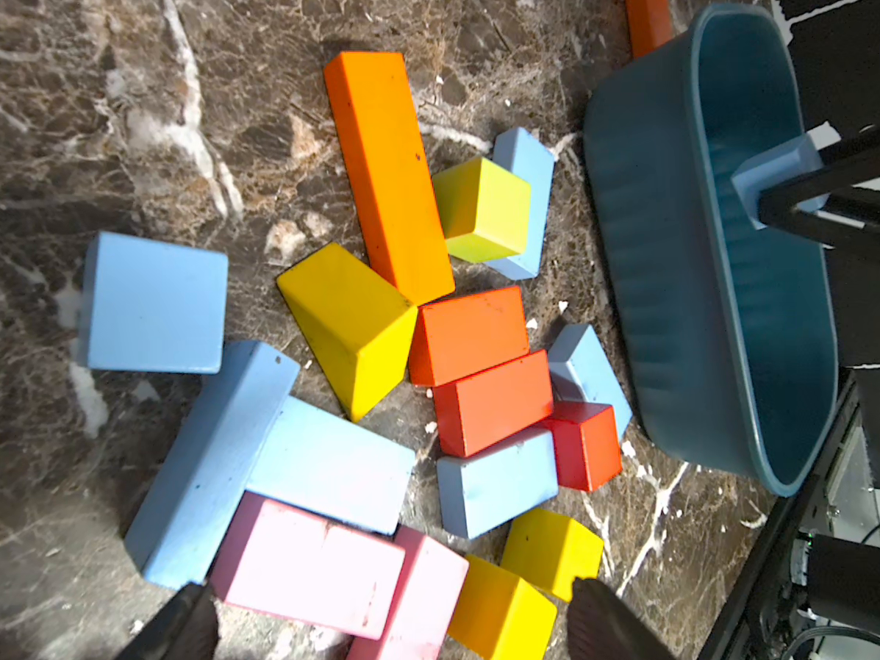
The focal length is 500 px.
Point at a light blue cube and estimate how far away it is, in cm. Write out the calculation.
Position in the image: (492, 485)
Edges: (487, 449), (510, 519)
Apparent size = √((510 − 487)² + (519 − 449)²) = 74 px
Real size ≈ 3.1 cm
Depth = focal length × real size ÷ apparent size = 500 × 3.1 ÷ 74 = 20.9 cm
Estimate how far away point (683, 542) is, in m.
0.33
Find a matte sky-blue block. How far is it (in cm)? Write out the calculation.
Position in the image: (154, 286)
Edges: (148, 370), (157, 242)
Apparent size = √((157 − 148)² + (370 − 242)²) = 128 px
Real size ≈ 2.9 cm
Depth = focal length × real size ÷ apparent size = 500 × 2.9 ÷ 128 = 11.3 cm
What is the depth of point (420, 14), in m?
0.21
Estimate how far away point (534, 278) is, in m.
0.23
